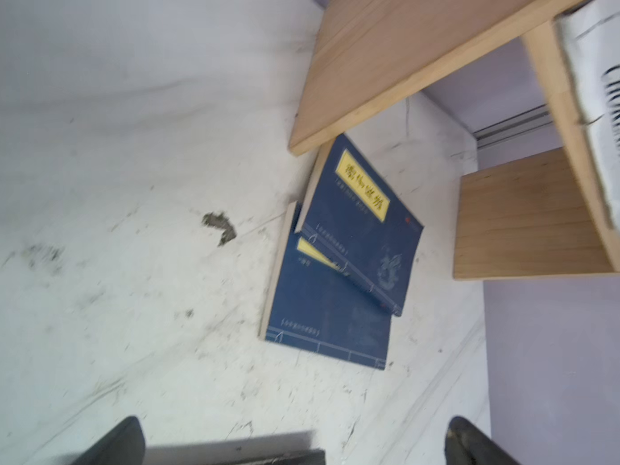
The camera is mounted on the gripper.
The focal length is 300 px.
fingertip distance (the navy book at x=357, y=224) (cm) = 27.2
